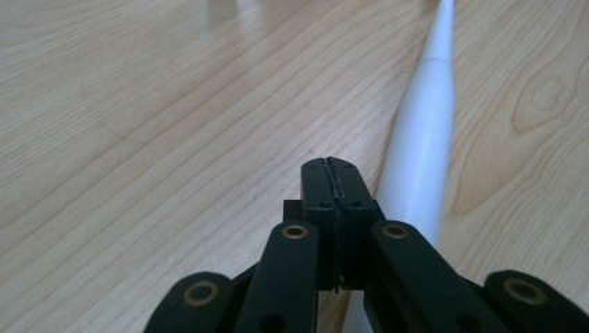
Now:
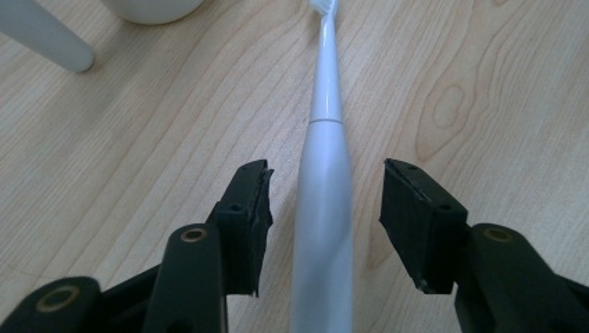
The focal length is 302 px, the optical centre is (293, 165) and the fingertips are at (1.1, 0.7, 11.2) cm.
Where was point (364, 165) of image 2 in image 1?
[461, 120]
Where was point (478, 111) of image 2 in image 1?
[578, 104]
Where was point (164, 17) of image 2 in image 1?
out of view
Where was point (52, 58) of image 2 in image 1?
out of view
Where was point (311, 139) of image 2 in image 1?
[422, 74]
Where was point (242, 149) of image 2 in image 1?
[346, 79]
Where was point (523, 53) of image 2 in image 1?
out of view
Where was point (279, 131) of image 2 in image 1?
[383, 75]
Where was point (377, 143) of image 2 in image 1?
[475, 106]
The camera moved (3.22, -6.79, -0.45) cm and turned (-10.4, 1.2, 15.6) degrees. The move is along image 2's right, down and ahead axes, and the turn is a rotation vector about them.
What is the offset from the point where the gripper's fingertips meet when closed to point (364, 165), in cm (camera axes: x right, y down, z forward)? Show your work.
Match in image 1: (461, 120)
Lens distortion: small
Without the rotation = (461, 120) rotated by (10.4, -1.2, -15.6) degrees = (436, 17)
Shift in y = 17 - 165 = -148 px
Pixels from centre = 17 - 165 = -148 px
Depth = (focal length * move down - pixels from centre * move ahead) / shift = (302 * (-6.79) - (-148) * (-0.45)) / (-148) = (-2050.58 - 66.6) / (-148) = -2117.18 / (-148) = 14.3 cm
Right of the camera = (x - centre x) * depth / focal length = (364 - 293) * 14.3 / 302 = 3.4 cm
Down from the camera = (y - centre y) * depth / focal length = (165 - 165) * 14.3 / 302 = 0.0 cm
From the fingertips = (right, down, depth) - fingertips = (3.4, 0.0, 14.3) - (1.1, 0.7, 11.2) = (2.3, -0.7, 3.1) cm
Would the fingertips close on that exact spot? no
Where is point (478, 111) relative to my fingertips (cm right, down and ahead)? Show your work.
Match in image 1: (578, 104)
Lens distortion: small
Without the rotation = (578, 104) rotated by (10.4, -1.2, -15.6) degrees = (552, -34)
Shift in y = -34 - 111 = -145 px
Pixels from centre = -34 - 165 = -199 px
Depth = (focal length * move down - pixels from centre * move ahead) / shift = (302 * (-6.79) - (-199) * (-0.45)) / (-145) = (-2050.58 - 89.55) / (-145) = -2140.13 / (-145) = 14.8 cm
Right of the camera = (x - centre x) * depth / focal length = (478 - 293) * 14.8 / 302 = 9.1 cm
Down from the camera = (y - centre y) * depth / focal length = (111 - 165) * 14.8 / 302 = -2.6 cm
From the fingertips = (right, down, depth) - fingertips = (9.1, -2.6, 14.8) - (1.1, 0.7, 11.2) = (8.0, -3.3, 3.6) cm
Would the fingertips close on that exact spot? no
